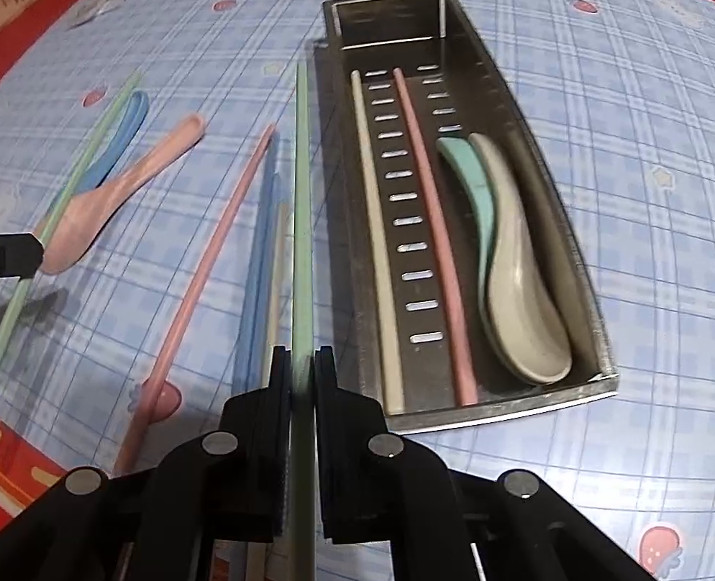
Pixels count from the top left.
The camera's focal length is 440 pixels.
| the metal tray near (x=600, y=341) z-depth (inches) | 6.0 |
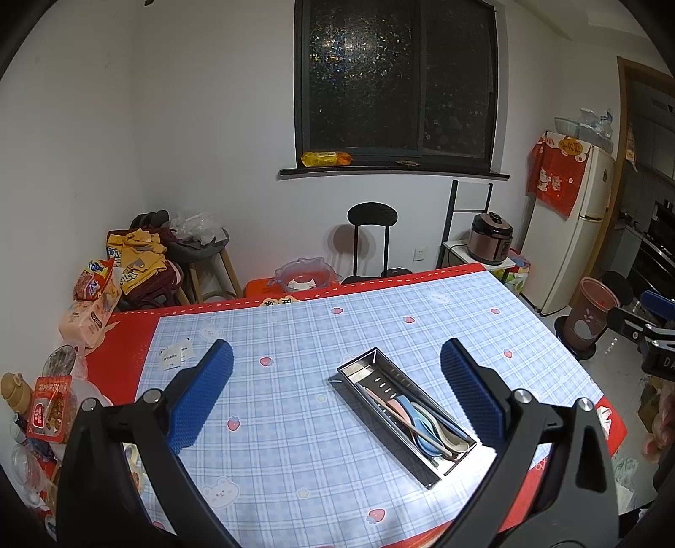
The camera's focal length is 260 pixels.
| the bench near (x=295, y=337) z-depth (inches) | 22.8 |
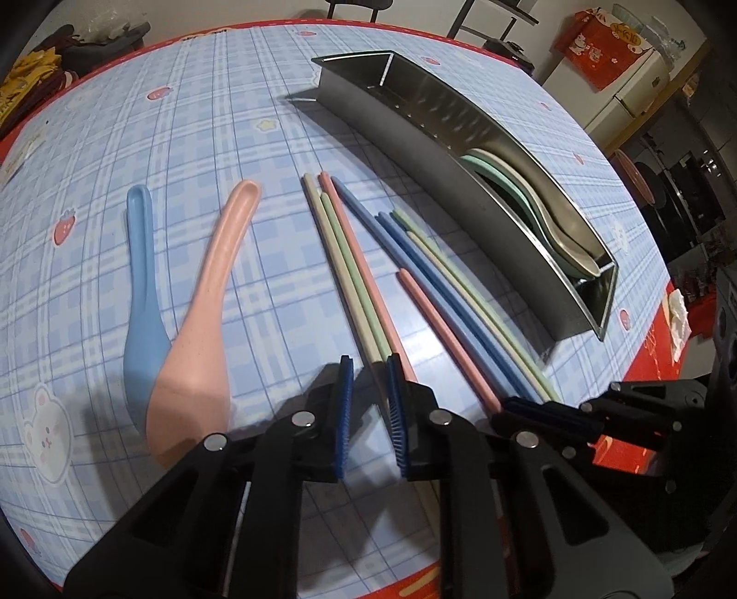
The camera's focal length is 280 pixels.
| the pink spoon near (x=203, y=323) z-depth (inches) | 4.2 |
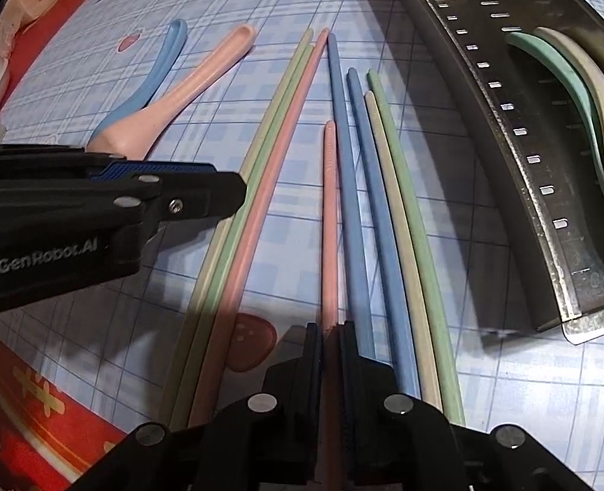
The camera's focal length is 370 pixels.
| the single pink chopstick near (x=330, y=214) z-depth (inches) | 5.9 |
